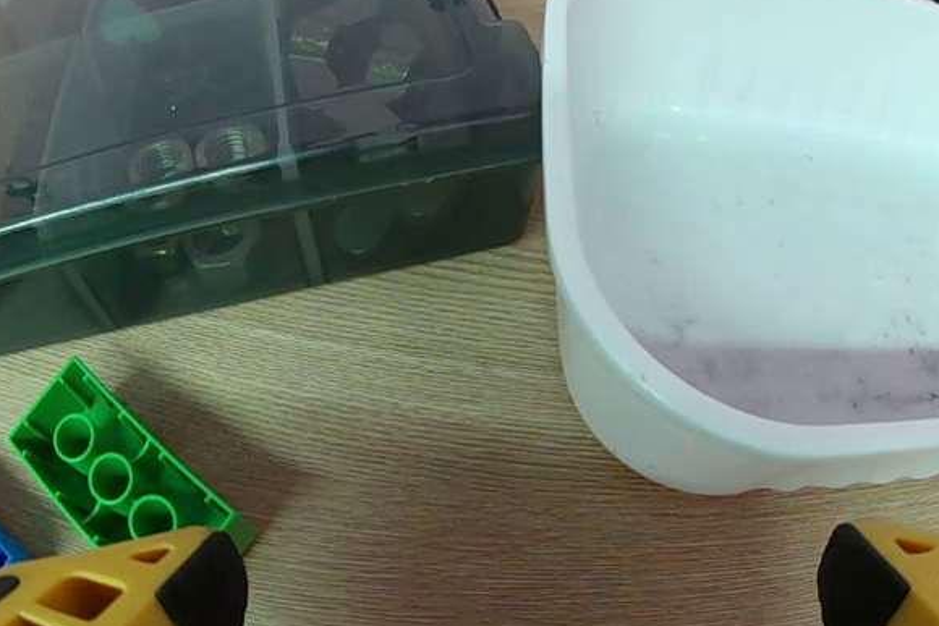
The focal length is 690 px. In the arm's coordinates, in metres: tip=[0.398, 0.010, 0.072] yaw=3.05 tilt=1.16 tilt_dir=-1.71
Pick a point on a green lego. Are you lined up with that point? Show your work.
Green lego: pixel (122, 474)
Where the gripper would land if lowered vertically: (504, 625)
Error right in the image ≈ -0.092 m
Error up in the image ≈ 0.023 m
Image right, in the arm's axes = (cos(yaw), sin(yaw)) = (cos(3.05), sin(3.05)) = (-0.996, 0.091)
Image up, in the arm's axes = (-sin(yaw), cos(yaw)) = (-0.091, -0.996)
Move = error right * image right + error up * image up = -0.092 * (-0.996, 0.091) + 0.023 * (-0.091, -0.996) = (0.090, -0.031) m
New position = tip + move = (0.398, 0.010) + (0.090, -0.031) = (0.488, -0.021) m
Length of the move = sqrt(0.090^2 + (-0.031)^2) = 0.095 m
Lined up (within 0.02 m)? 0.095 >= 0.02, so no
